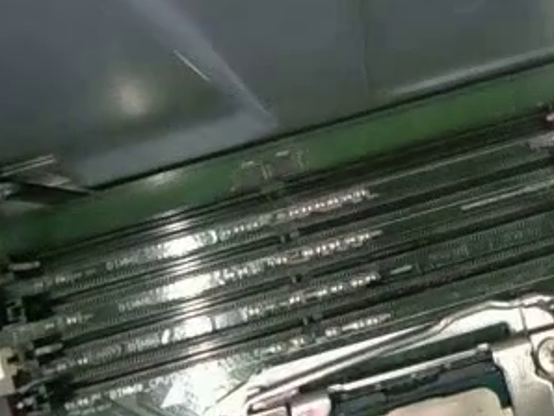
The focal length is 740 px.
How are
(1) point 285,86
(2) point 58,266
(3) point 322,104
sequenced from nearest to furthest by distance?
(1) point 285,86, (3) point 322,104, (2) point 58,266

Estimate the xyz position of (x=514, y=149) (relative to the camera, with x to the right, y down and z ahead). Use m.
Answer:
(0.057, -0.014, 0.171)

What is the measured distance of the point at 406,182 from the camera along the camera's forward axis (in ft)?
0.575

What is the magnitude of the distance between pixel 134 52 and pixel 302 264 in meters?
0.088

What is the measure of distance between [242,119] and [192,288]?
1.75 inches

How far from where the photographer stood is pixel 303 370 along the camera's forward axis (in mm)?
177

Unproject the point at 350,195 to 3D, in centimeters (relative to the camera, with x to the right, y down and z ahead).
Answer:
(1.8, -0.3, 17.7)

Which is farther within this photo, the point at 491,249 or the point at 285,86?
the point at 491,249

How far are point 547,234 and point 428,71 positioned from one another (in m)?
0.049

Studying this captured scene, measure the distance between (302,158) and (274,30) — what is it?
0.077 meters

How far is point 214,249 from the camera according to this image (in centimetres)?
18.1

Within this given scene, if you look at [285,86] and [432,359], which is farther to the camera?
[432,359]

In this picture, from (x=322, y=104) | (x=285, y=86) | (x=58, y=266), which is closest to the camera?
(x=285, y=86)

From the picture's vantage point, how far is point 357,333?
176 millimetres

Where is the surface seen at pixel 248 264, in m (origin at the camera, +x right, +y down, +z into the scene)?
(-0.006, 0.014, 0.180)

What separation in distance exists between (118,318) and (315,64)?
88mm

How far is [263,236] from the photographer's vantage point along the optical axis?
0.180 m

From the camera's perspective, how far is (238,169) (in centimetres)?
18.1

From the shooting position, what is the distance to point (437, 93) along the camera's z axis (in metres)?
0.174

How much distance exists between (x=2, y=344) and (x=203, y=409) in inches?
1.86

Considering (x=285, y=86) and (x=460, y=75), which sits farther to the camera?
(x=460, y=75)

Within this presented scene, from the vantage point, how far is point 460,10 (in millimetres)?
116

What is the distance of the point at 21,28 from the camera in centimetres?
8.4
